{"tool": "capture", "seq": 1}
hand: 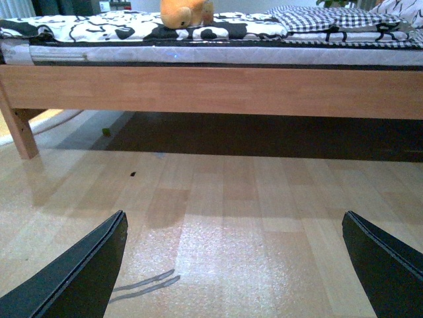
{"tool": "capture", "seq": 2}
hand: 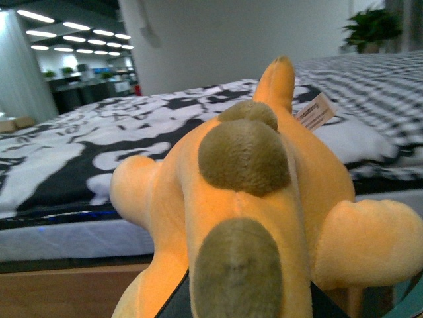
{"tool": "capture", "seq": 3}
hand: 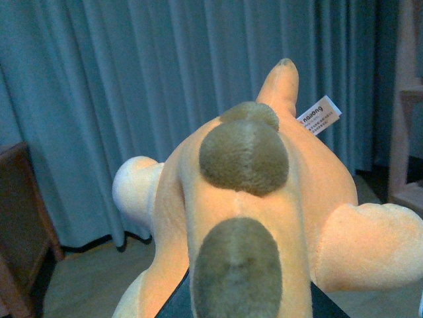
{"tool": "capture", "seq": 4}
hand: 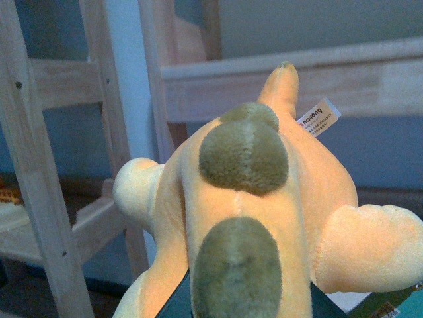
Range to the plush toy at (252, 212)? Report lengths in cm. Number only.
6.4
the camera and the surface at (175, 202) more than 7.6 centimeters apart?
yes
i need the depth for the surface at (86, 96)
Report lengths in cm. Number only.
58.9
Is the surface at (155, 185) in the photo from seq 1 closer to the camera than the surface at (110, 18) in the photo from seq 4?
no
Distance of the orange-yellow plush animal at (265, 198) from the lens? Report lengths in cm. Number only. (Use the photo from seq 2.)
6.7
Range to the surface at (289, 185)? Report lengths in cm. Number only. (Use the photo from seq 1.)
103.3
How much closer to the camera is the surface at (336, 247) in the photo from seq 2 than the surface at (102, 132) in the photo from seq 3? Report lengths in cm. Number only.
84.9
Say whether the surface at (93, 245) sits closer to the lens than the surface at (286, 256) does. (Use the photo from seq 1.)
yes
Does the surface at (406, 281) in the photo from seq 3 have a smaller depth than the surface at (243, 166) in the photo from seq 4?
no
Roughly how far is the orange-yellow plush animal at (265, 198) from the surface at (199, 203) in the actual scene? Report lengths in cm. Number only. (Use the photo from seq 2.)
1.7
